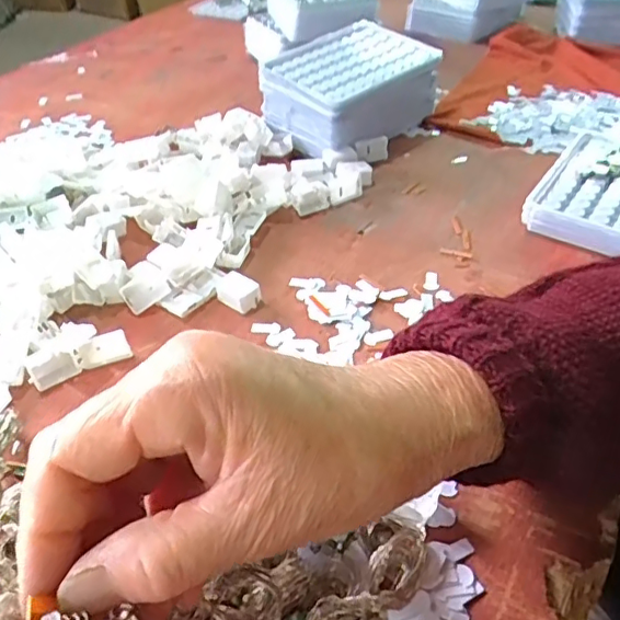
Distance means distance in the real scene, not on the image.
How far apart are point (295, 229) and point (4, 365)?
0.692 feet

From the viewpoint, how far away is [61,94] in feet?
2.182

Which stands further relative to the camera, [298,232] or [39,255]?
[298,232]

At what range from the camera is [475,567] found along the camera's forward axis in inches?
10.17

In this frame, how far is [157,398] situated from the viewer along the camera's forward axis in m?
0.164

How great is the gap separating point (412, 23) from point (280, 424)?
2.511 feet

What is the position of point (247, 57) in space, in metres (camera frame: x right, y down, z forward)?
(-0.072, -0.291, 0.710)

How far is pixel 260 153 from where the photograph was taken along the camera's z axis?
52.2 centimetres

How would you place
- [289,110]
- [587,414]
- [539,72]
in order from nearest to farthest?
[587,414]
[289,110]
[539,72]

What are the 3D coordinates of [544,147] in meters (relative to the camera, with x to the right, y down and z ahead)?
(0.204, -0.141, 0.535)

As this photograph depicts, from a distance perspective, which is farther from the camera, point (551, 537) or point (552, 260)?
point (552, 260)

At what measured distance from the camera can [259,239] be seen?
1.433 feet

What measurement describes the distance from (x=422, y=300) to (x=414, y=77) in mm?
247

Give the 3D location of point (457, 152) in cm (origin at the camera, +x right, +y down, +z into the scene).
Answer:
(12.8, -13.7, 53.8)

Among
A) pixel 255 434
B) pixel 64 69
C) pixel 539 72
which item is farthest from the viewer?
pixel 64 69

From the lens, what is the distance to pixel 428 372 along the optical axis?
21.1cm

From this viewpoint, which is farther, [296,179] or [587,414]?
[296,179]

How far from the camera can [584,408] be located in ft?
0.703

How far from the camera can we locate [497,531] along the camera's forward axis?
0.272m

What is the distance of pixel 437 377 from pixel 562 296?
8.1cm

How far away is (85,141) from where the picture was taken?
562 millimetres

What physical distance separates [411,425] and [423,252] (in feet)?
0.821

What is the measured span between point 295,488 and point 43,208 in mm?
343
